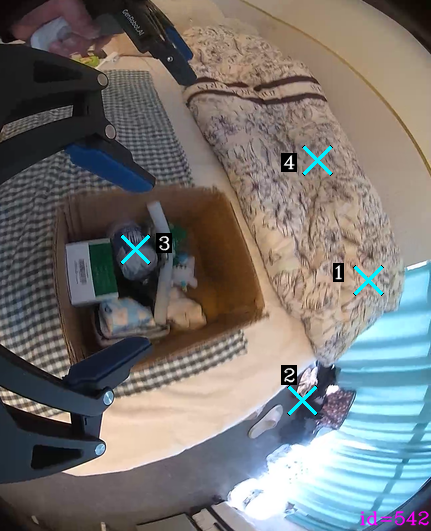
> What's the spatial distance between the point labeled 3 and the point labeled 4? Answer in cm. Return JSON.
{"result_cm": 67.5}
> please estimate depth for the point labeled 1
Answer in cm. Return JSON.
{"result_cm": 47.7}
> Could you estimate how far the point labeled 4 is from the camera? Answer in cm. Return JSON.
{"result_cm": 60.2}
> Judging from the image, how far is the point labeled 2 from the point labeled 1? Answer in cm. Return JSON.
{"result_cm": 114.7}
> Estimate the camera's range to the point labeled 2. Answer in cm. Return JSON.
{"result_cm": 114.1}
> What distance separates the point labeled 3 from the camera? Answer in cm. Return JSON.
{"result_cm": 28.5}
